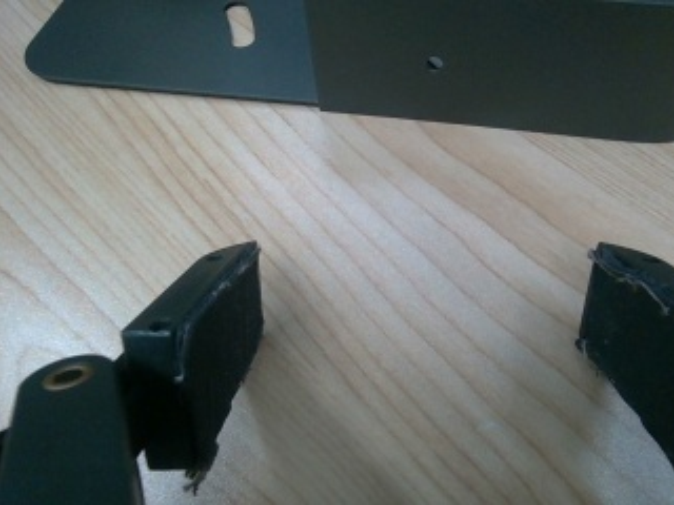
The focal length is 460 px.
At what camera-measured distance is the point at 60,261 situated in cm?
12.1

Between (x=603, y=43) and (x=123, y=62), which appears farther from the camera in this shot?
(x=123, y=62)

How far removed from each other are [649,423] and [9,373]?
127mm

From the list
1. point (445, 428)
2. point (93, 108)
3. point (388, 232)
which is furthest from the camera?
point (93, 108)

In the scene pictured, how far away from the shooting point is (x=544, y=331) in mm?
101

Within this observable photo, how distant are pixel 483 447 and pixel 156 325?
2.63 inches

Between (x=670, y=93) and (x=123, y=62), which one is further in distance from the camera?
(x=123, y=62)

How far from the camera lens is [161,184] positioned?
0.130 metres

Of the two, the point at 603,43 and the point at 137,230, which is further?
the point at 137,230

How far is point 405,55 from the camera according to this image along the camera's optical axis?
0.380 feet

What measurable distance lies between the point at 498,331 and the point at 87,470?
0.269ft

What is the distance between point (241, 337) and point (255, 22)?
12.2cm

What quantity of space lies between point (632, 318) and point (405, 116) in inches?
3.40

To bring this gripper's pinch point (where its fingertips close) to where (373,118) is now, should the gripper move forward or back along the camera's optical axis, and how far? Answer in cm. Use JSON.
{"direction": "forward", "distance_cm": 2.5}

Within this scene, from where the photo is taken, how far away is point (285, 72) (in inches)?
5.75

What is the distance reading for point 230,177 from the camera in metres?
0.129

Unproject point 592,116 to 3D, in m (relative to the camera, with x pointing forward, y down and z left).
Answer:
(0.120, -0.037, -0.071)

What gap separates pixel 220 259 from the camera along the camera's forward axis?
0.086 m

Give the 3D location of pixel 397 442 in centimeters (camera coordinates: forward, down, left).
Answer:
(9.3, 3.9, -1.2)

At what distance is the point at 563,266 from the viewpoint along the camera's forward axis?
0.108 m

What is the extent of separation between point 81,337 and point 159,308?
53 mm

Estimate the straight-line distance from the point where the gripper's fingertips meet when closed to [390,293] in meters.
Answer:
0.007

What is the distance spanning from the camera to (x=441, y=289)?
108mm

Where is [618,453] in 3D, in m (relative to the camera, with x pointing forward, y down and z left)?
(0.088, 0.041, -0.057)

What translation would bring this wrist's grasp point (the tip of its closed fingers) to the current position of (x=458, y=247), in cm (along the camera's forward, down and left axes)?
(0.2, -0.8, -1.2)

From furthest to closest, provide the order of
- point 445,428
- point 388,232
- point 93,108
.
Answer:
point 93,108 > point 388,232 > point 445,428

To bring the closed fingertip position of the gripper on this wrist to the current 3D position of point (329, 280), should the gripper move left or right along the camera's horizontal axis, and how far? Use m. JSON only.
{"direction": "left", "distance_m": 0.020}
